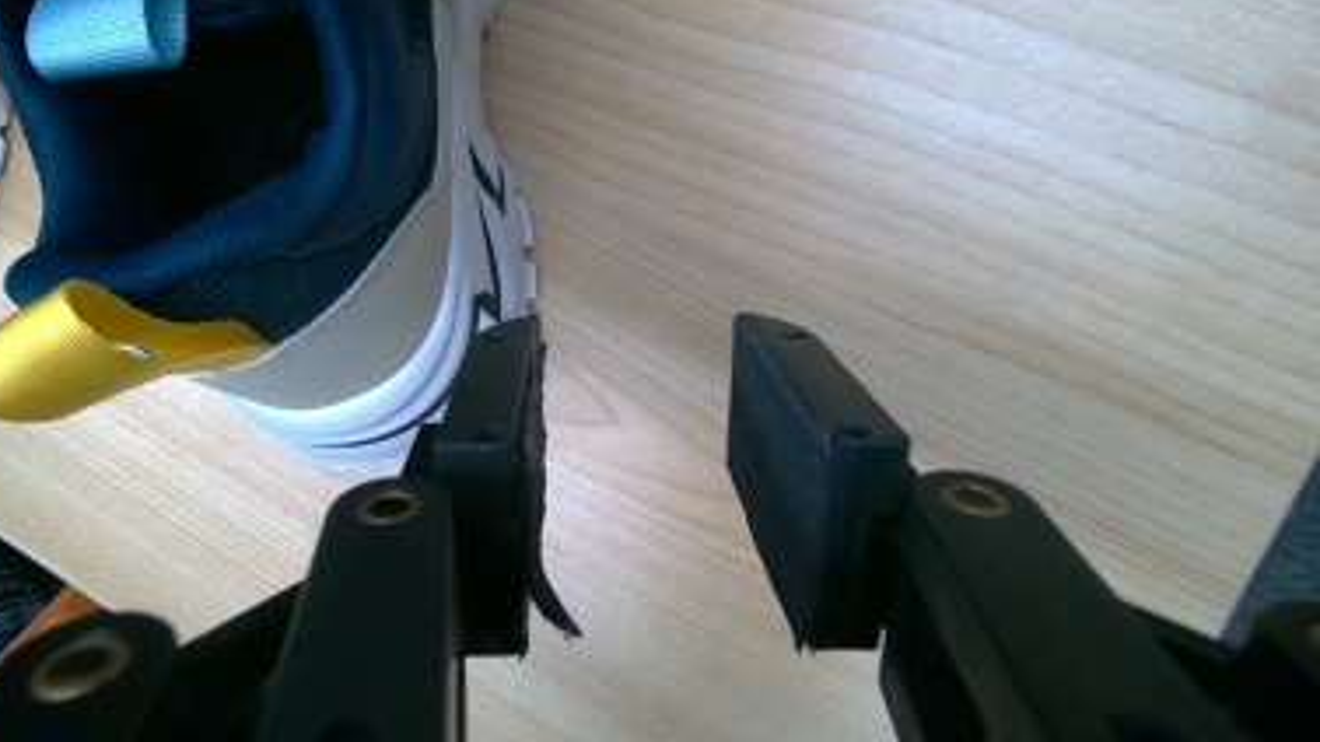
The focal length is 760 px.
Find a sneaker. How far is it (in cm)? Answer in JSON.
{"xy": [274, 257], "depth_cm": 11.2}
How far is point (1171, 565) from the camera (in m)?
0.171
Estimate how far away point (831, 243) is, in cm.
18.7
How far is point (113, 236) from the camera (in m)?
0.131
